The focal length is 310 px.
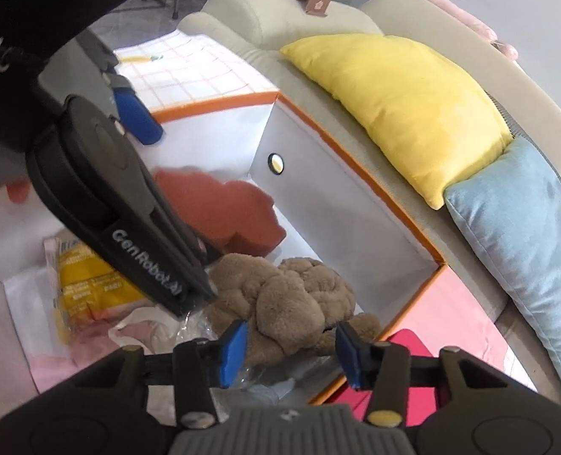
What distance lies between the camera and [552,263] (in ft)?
1.132

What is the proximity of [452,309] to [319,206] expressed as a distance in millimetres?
221

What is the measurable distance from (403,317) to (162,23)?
6.986 ft

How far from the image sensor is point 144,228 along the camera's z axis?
90 mm

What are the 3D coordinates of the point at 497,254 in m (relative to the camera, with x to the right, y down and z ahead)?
(0.309, 0.033, 0.376)

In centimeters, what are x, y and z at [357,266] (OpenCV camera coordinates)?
(7.1, 3.5, 28.7)

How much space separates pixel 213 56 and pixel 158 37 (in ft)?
4.313

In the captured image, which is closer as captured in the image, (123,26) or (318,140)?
(318,140)

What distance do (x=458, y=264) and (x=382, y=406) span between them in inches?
17.74

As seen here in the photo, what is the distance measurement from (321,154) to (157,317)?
0.188 meters

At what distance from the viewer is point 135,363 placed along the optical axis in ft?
0.250

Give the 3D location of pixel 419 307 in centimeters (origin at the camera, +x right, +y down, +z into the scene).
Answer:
(16.1, 9.1, 33.5)

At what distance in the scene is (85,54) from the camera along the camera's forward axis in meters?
0.118

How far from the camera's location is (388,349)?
3.54 inches

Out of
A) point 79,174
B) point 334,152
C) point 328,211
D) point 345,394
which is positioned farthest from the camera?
point 328,211

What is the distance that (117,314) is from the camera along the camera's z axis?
0.203 m

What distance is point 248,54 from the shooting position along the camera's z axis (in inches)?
24.91

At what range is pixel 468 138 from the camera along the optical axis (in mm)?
452

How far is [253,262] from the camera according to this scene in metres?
0.200

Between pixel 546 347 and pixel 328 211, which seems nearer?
pixel 328 211

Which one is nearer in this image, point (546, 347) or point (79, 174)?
point (79, 174)

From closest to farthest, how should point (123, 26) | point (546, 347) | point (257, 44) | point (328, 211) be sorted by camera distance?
point (328, 211), point (546, 347), point (257, 44), point (123, 26)

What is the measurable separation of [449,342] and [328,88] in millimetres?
454
